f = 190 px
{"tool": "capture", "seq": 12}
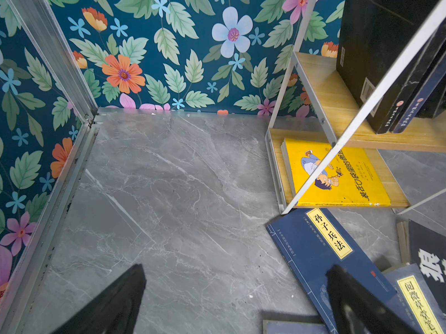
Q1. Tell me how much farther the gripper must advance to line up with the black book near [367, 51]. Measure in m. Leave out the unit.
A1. 0.195

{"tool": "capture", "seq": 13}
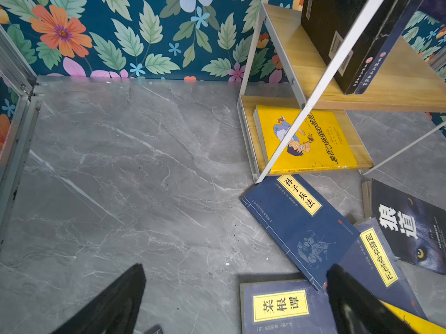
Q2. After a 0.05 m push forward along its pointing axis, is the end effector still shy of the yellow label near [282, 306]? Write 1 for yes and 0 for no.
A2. 1

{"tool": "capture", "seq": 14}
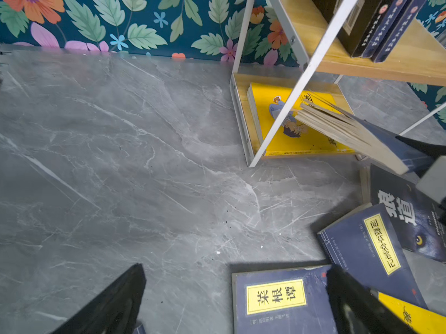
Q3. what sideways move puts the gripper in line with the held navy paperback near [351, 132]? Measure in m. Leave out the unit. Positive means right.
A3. +0.121

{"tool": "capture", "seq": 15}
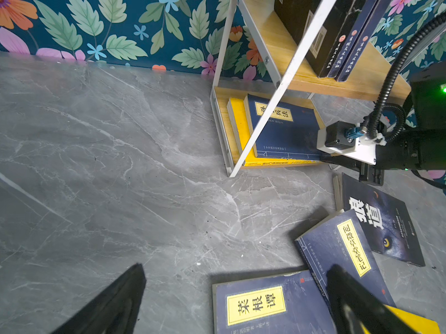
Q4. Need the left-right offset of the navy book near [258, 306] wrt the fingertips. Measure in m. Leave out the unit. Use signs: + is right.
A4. +0.028

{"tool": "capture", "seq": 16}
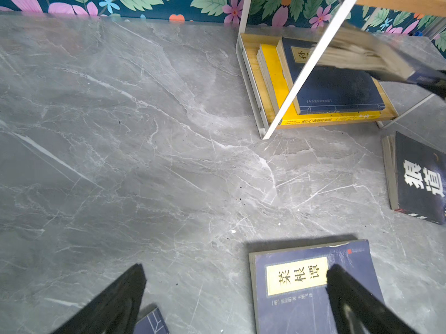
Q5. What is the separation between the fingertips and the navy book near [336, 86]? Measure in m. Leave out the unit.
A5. 0.336

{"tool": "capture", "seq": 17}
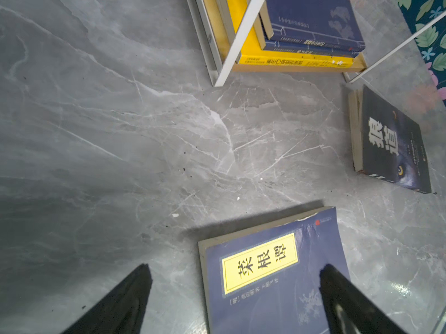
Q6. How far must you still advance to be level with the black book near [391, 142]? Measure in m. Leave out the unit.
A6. 0.273

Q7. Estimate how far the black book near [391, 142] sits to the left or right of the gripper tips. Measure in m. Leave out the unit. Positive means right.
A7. +0.288

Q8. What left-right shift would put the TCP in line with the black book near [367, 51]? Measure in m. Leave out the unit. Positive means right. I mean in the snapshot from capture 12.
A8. +0.154

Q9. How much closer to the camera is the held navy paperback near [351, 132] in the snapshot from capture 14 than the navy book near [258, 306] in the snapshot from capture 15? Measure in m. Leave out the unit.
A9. 0.060

